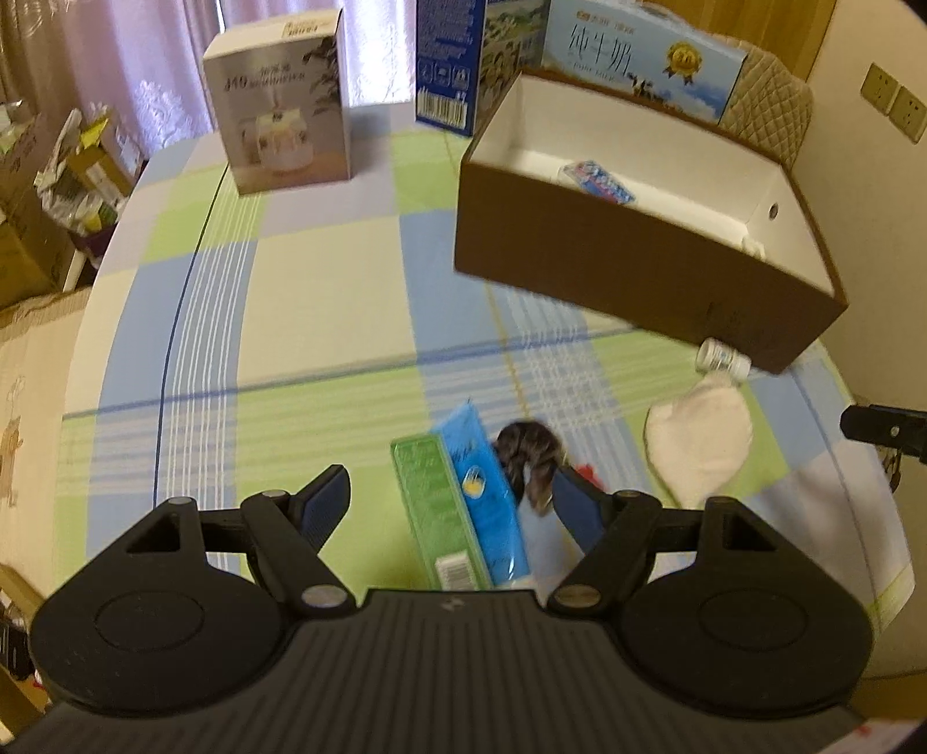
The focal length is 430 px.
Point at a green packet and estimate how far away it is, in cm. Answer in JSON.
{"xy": [435, 508], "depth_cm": 22.0}
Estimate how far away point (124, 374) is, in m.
0.31
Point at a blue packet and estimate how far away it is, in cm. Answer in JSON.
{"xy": [487, 493], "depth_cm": 26.0}
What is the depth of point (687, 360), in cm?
34.9
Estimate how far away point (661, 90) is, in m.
0.44
